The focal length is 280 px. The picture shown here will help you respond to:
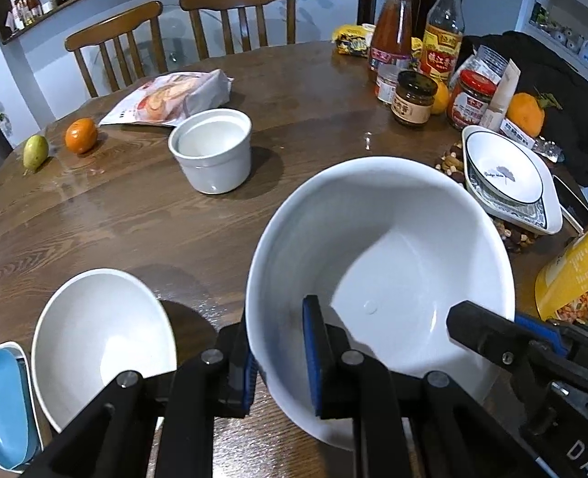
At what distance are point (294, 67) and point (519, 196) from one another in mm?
443

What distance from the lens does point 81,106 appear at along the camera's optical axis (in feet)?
1.498

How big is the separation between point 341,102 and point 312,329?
1.293 ft

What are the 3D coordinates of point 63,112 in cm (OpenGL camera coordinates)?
(-123.0, 67.5, -100.0)

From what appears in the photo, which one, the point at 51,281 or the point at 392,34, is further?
the point at 392,34

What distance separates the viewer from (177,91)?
1.064 ft

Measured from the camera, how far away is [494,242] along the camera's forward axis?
104mm

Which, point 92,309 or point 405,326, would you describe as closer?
point 405,326

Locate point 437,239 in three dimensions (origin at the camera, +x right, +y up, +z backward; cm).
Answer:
(7.4, 0.0, -13.1)

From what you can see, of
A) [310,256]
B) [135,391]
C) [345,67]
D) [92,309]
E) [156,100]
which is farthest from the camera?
[345,67]

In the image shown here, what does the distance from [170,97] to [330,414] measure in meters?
0.388

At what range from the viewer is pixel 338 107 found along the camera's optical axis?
38.6 cm

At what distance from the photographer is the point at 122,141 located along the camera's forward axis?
0.361m

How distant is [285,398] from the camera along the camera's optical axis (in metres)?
0.083

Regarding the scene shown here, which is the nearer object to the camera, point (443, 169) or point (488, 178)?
point (488, 178)

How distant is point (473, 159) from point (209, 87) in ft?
1.148

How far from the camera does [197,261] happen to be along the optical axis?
252 millimetres

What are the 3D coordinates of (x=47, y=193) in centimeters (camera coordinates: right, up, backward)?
(-39.0, 7.0, -31.1)

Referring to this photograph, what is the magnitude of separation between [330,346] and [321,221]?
0.055 metres

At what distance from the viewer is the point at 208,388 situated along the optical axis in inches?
2.68

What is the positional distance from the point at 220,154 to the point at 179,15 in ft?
4.119

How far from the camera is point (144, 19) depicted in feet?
2.381

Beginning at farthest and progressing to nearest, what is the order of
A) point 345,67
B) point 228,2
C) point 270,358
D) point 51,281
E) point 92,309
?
point 228,2
point 345,67
point 51,281
point 92,309
point 270,358
